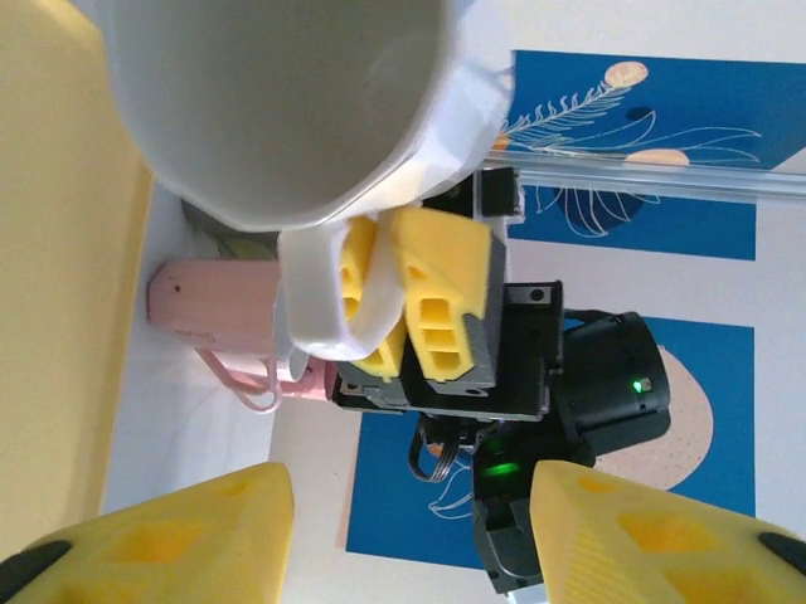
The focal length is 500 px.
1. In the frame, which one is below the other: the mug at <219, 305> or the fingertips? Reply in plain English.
The fingertips appear below the mug at <219, 305> in the frame.
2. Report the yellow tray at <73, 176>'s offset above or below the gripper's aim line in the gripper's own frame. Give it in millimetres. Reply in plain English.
Target offset 10 millimeters up.
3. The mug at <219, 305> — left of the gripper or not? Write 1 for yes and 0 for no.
1
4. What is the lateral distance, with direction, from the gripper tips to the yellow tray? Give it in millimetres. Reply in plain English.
Maybe 209 millimeters left.
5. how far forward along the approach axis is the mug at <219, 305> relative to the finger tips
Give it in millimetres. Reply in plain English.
Roughly 271 millimeters ahead of the tips.
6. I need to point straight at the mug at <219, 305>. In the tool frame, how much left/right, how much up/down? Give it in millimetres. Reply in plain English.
Move 145 millimeters left and 95 millimeters down.
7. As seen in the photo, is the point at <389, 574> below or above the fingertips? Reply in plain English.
The point at <389, 574> appears below the fingertips in the photo.
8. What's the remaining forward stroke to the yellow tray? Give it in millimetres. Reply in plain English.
Something like 238 millimeters.
